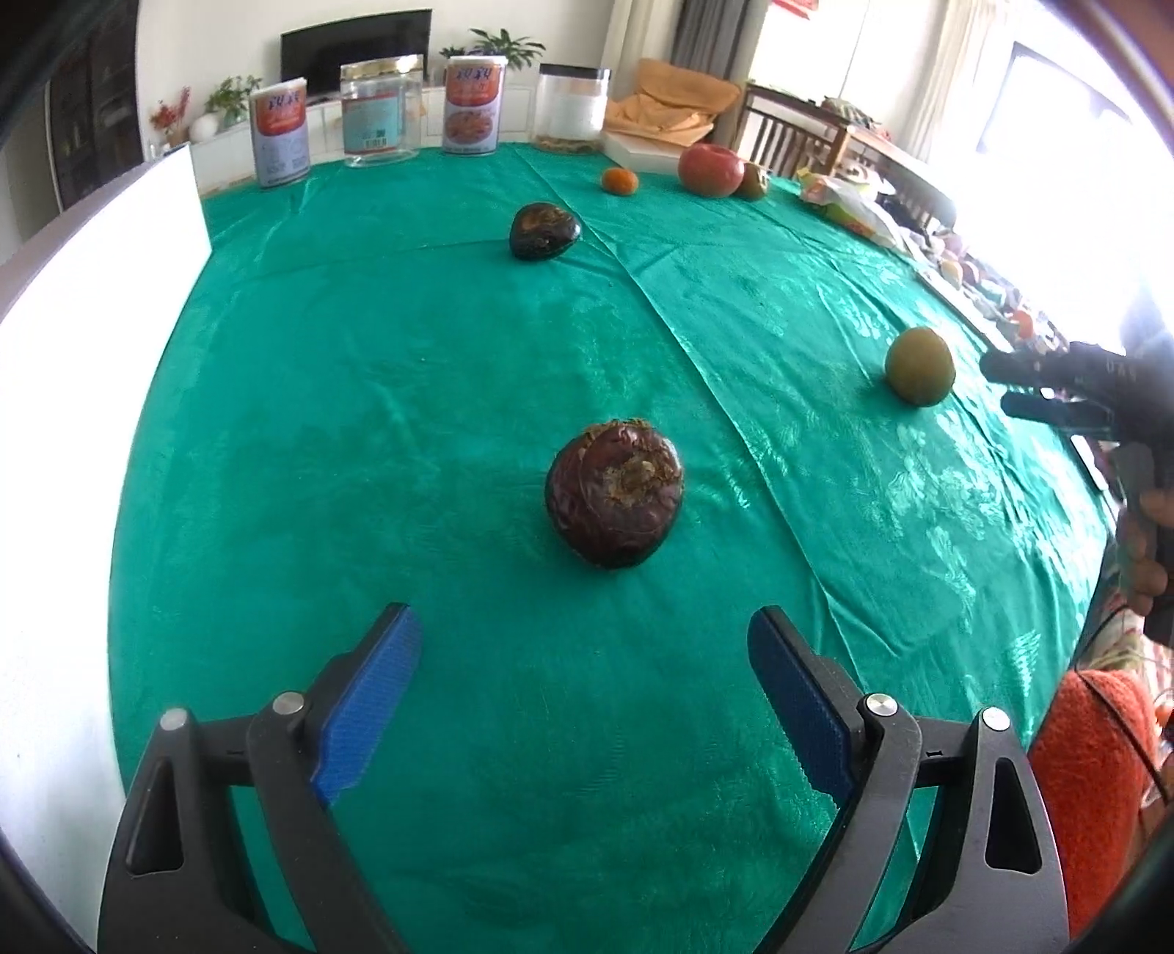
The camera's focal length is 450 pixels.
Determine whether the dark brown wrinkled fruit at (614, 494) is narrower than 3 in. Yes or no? Yes.
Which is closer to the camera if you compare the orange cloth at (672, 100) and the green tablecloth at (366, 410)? The nearer one is the green tablecloth.
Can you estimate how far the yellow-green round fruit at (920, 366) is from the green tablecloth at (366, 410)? About 28.8 cm.
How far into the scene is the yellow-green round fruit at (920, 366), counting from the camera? Maybe 20.4 cm.
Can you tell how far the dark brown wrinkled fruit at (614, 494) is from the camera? It's roughly 12.7 cm from the lens.
